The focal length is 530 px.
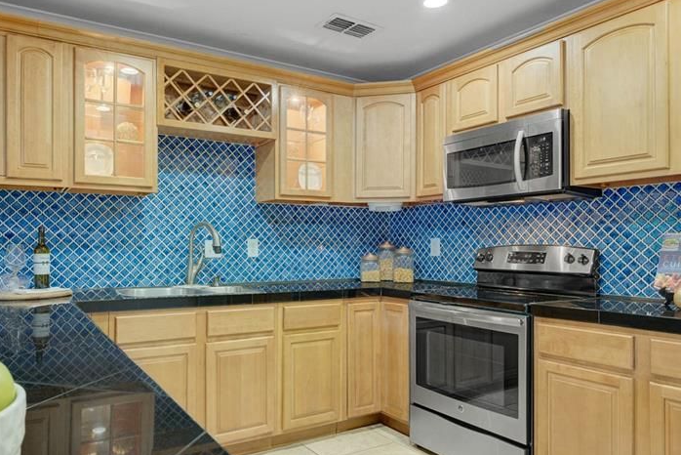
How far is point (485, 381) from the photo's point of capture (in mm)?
2695

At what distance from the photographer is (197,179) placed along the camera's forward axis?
3.39 metres

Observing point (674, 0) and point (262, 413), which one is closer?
point (674, 0)

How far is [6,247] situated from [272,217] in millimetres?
1644

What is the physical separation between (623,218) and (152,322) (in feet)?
8.17

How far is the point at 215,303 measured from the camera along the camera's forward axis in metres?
2.78

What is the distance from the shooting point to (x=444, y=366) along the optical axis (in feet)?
9.57

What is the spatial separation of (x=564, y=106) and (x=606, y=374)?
1.34 meters

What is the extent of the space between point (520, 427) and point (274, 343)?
1342mm

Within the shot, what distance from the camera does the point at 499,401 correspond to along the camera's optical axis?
2626mm

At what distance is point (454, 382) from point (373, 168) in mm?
1529

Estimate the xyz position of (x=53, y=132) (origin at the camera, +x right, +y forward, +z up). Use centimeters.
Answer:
(-149, 266, 49)

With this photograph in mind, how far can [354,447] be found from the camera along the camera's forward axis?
304cm

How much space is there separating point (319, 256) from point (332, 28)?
62.0 inches

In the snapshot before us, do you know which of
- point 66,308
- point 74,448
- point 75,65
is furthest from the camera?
point 75,65

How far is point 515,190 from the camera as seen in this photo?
291 centimetres

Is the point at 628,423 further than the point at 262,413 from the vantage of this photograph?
No

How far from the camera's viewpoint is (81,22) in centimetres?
300

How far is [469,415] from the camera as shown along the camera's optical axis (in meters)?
2.74

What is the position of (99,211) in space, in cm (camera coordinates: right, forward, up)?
(-144, 305, 9)

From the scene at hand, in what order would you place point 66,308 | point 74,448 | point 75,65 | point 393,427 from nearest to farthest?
point 74,448 → point 66,308 → point 75,65 → point 393,427

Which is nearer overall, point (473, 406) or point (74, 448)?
point (74, 448)

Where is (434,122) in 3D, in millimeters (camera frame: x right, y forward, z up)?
(601, 3478, 675)
